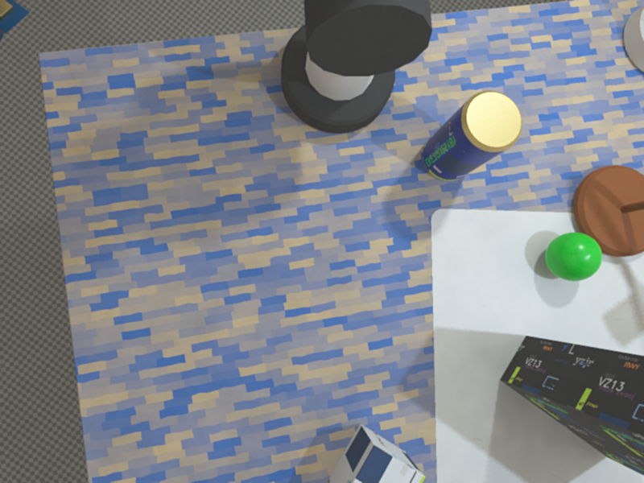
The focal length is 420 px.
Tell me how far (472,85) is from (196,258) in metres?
0.426

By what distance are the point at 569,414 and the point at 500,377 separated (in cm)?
9.6

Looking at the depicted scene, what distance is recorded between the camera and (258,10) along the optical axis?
1201 mm

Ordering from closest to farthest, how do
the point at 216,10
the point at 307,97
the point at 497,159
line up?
the point at 307,97, the point at 497,159, the point at 216,10

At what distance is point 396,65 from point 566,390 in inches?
14.06

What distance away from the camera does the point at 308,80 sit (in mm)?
506

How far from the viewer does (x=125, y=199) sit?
0.500m

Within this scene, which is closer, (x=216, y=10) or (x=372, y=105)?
(x=372, y=105)

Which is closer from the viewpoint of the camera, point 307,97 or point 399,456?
point 399,456

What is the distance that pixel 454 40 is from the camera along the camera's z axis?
0.573 metres

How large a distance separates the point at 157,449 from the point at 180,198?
28.7cm

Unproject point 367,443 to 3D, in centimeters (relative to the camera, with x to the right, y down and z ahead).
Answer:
(4.8, 21.3, 44.7)

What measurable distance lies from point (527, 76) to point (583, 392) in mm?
413

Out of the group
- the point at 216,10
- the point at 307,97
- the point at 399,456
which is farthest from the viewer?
the point at 216,10

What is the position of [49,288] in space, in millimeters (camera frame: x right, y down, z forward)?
(-680, 117, 1053)

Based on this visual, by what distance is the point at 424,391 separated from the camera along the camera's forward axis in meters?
0.512

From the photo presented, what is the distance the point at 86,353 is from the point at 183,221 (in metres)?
0.183

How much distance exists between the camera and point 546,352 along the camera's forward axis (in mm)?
477

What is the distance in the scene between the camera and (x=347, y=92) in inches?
19.21

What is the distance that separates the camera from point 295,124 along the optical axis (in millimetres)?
534

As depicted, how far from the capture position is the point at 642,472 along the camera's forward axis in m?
0.463

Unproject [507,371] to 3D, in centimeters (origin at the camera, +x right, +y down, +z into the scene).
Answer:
(22.8, 16.0, 52.0)
